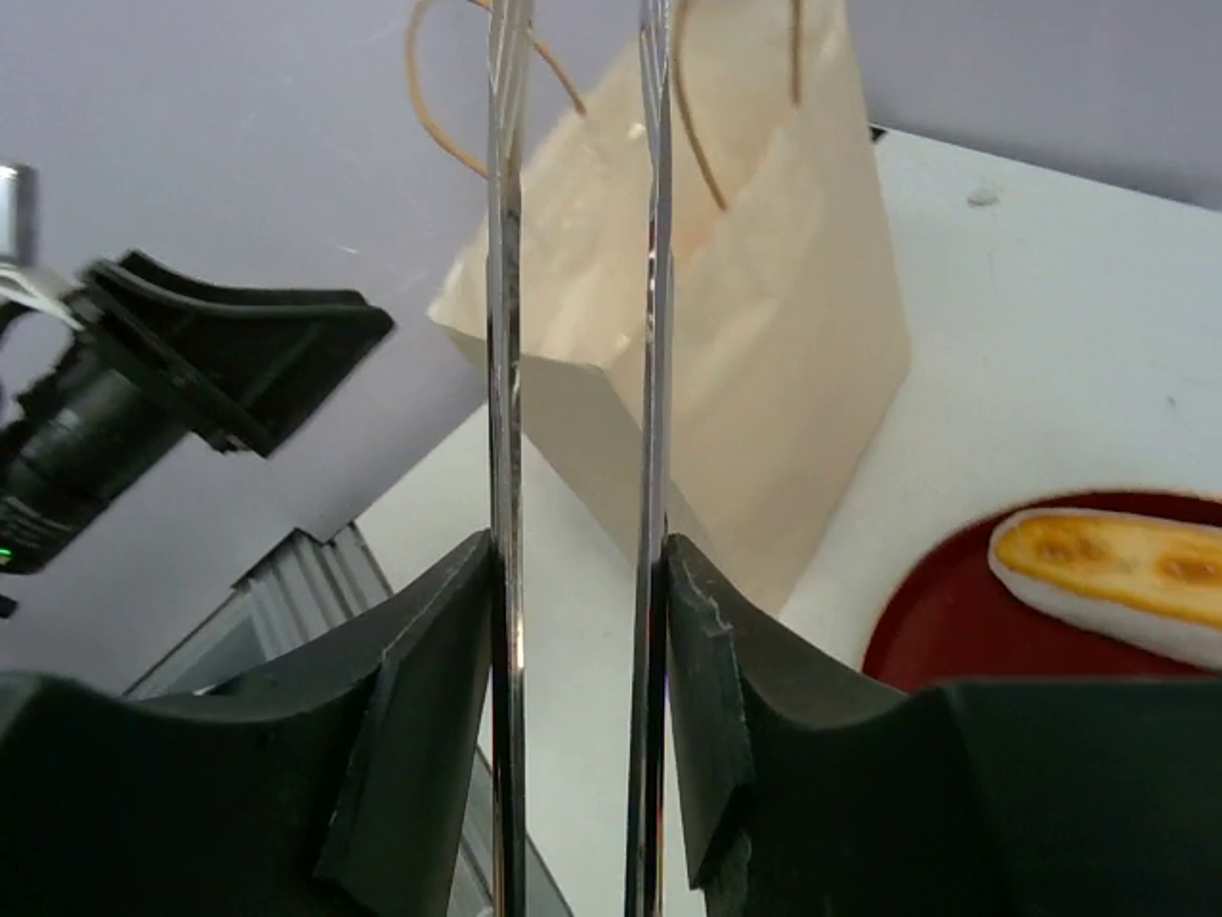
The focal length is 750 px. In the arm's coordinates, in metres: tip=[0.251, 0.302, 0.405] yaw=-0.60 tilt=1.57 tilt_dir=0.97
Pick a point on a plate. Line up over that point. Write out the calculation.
Plate: at (951, 621)
Going straight down, the gripper lands at: (883, 889)
Offset right in the image ≈ 0.077 m
Offset up in the image ≈ 0.148 m
Image right, in the arm's axes = (cos(yaw), sin(yaw)) = (cos(-0.60), sin(-0.60)) = (0.825, -0.565)
Image up, in the arm's axes = (-sin(yaw), cos(yaw)) = (0.565, 0.825)
Move = offset right × image right + offset up × image up = 0.077 × (0.825, -0.565) + 0.148 × (0.565, 0.825) = (0.147, 0.079) m
Goal = tip + move = (0.251, 0.302) + (0.147, 0.079) = (0.398, 0.381) m
Length of the move = √(0.147² + 0.079²) = 0.167 m
Lined up to begin with (within 0.02 m)? 0.167 ≥ 0.02, so no
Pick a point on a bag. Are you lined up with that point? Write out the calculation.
Bag: at (791, 335)
Going straight down, the gripper lands at: (883, 889)
Offset right in the image ≈ 0.034 m (as if seen from straight overhead; perspective puts the point's pixel left of the landing spot)
Offset up in the image ≈ 0.230 m
Image right, in the arm's axes = (cos(yaw), sin(yaw)) = (cos(-0.60), sin(-0.60)) = (0.825, -0.565)
Image up, in the arm's axes = (-sin(yaw), cos(yaw)) = (0.565, 0.825)
Move = offset right × image right + offset up × image up = 0.034 × (0.825, -0.565) + 0.230 × (0.565, 0.825) = (0.158, 0.171) m
Goal = tip + move = (0.251, 0.302) + (0.158, 0.171) = (0.409, 0.473) m
Length of the move = √(0.158² + 0.171²) = 0.233 m
Lined up (within 0.02 m)? 0.233 ≥ 0.02, so no
